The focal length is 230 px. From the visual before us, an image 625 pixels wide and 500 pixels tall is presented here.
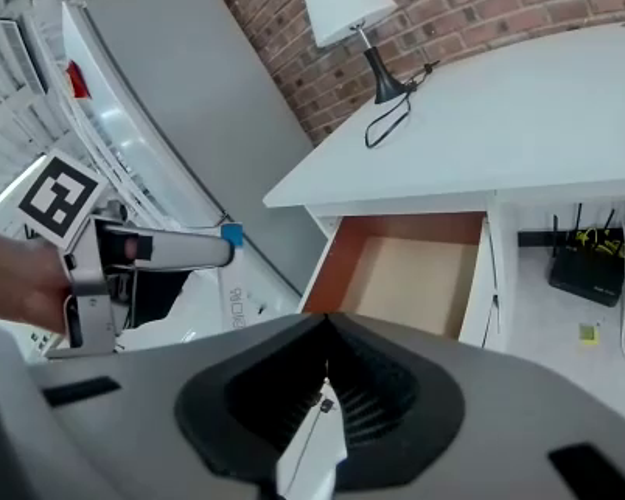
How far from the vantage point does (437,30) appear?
16.47 inches

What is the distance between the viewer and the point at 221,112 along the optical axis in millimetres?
675

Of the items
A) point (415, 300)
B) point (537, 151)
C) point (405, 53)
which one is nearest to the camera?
point (537, 151)

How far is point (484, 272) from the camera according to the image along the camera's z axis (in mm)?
270

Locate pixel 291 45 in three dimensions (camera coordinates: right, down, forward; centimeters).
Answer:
(-9.7, -76.5, 68.5)

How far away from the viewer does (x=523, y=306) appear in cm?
63.5

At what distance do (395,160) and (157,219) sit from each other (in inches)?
78.94

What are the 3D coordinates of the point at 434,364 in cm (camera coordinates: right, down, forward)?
(3.6, 3.6, 6.4)

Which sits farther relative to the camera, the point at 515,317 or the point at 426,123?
the point at 515,317

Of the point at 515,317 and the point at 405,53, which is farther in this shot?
the point at 515,317

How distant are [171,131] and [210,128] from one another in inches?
4.95

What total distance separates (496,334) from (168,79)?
1.098 m

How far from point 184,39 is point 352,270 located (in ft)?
2.926

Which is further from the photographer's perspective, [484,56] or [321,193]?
[484,56]

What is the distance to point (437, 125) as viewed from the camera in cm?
25.9

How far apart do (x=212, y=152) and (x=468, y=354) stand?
788 millimetres

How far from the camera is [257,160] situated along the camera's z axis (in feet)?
2.588

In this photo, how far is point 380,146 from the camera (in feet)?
1.003

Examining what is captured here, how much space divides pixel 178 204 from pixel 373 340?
88.0cm

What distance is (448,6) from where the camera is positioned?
0.351 meters

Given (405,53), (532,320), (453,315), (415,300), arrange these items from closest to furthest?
(453,315)
(415,300)
(405,53)
(532,320)

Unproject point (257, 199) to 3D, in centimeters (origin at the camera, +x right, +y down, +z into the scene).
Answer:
(-19.6, -17.3, 80.4)

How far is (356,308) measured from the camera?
1.605 feet
